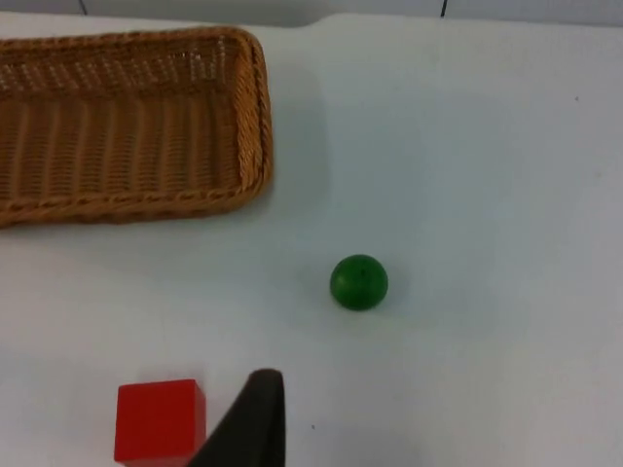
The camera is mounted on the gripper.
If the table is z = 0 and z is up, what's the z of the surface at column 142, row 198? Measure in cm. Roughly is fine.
6 cm

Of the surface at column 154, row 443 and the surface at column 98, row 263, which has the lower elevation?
The surface at column 98, row 263

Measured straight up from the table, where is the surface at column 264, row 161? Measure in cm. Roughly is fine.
6 cm

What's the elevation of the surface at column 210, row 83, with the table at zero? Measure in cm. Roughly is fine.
2 cm

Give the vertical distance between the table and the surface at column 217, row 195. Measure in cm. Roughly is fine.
6 cm

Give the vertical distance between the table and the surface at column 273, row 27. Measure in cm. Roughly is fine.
0 cm

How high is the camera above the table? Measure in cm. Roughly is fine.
43 cm

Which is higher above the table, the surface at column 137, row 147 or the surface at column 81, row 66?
The surface at column 81, row 66

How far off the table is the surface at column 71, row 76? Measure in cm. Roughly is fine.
4 cm

